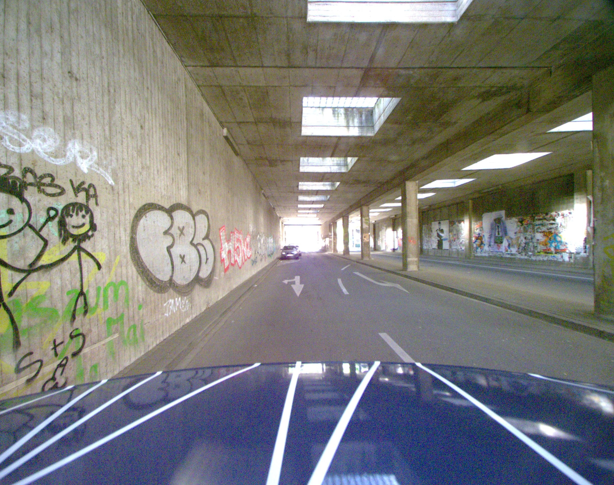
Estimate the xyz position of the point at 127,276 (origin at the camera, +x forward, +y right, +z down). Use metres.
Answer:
(2.81, -2.26, 0.43)

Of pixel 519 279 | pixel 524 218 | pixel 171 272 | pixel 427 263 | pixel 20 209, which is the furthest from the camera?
pixel 427 263

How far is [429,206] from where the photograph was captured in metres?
23.3

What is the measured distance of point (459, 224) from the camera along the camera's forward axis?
1974 centimetres

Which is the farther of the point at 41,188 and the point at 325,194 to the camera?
the point at 325,194

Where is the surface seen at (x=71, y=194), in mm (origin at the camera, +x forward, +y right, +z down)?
(2135, -2258, -458)

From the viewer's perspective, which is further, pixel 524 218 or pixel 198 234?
pixel 524 218

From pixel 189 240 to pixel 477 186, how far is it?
1727cm

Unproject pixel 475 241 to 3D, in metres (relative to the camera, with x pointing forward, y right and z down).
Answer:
(17.92, 12.57, -0.08)

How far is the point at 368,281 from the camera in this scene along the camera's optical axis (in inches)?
378

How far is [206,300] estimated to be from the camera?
17.3ft

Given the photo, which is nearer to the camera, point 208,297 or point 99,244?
point 99,244

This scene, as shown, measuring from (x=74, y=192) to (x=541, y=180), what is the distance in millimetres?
18474

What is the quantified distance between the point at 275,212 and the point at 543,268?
19.5 m

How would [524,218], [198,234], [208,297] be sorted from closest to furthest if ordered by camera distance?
[198,234] < [208,297] < [524,218]

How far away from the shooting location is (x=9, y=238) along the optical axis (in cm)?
164

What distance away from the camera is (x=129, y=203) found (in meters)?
2.91

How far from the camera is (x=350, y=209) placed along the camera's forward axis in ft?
71.3

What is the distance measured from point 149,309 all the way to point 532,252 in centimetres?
1837

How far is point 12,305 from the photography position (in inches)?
65.1

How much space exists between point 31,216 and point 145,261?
4.80ft

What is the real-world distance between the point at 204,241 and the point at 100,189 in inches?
113

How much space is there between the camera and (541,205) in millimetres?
13158
